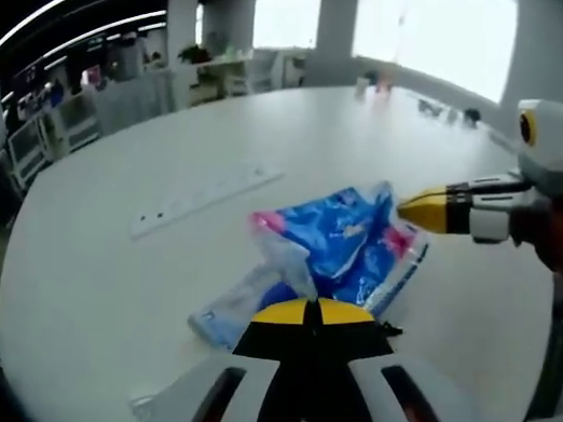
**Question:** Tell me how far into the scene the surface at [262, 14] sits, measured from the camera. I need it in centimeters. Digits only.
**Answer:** 291.0

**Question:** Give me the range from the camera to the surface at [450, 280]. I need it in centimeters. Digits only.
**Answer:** 24.7

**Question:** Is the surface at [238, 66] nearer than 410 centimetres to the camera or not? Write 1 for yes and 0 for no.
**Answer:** 1

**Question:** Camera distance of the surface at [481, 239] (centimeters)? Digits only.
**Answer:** 11.5

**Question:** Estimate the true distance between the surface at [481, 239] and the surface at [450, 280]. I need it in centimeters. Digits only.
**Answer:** 18.1

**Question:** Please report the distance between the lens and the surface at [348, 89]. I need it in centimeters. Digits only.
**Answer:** 111.9

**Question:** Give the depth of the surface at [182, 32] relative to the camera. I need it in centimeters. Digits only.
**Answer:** 354.7

